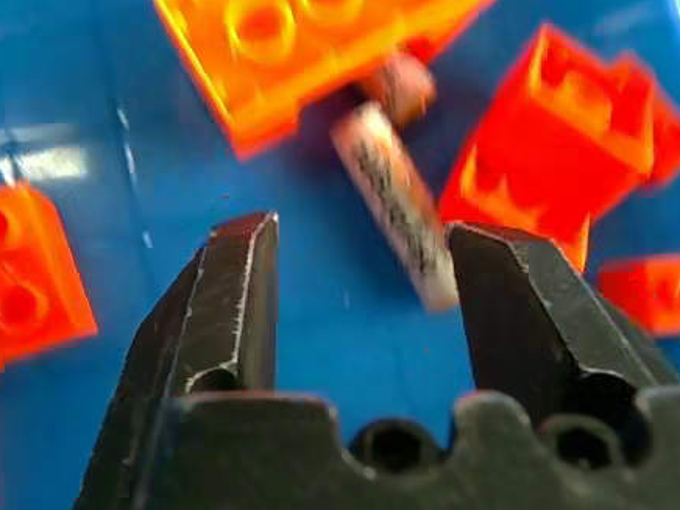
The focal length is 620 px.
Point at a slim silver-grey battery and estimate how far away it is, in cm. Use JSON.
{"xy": [376, 159], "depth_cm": 13.9}
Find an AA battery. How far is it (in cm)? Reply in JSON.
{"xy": [403, 86], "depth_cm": 13.9}
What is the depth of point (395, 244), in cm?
14.2
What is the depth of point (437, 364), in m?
0.144
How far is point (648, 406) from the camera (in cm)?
6.3
